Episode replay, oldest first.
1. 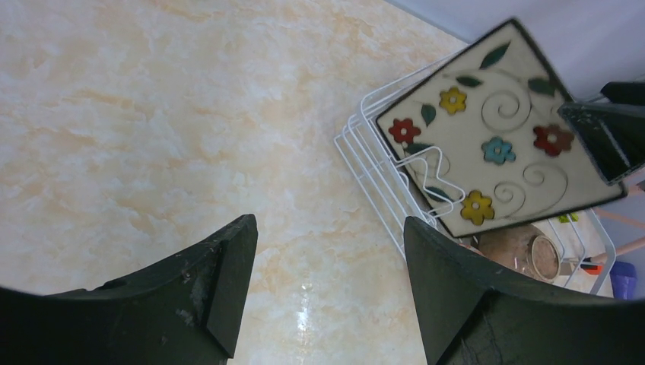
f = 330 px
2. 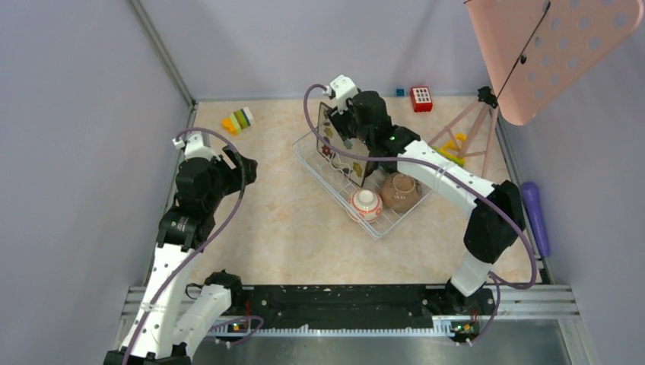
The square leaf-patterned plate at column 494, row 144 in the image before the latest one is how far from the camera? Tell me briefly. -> 39.4 cm from the camera.
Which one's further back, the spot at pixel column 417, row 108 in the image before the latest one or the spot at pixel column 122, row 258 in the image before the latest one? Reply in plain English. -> Looks like the spot at pixel column 417, row 108 in the image before the latest one.
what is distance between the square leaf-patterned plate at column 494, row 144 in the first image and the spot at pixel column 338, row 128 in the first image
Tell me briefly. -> 20.5 cm
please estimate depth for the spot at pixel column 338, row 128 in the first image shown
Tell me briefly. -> Estimated at 47.6 cm.
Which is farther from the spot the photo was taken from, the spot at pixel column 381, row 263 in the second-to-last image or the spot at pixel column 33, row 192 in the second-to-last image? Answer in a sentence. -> The spot at pixel column 381, row 263 in the second-to-last image is more distant.
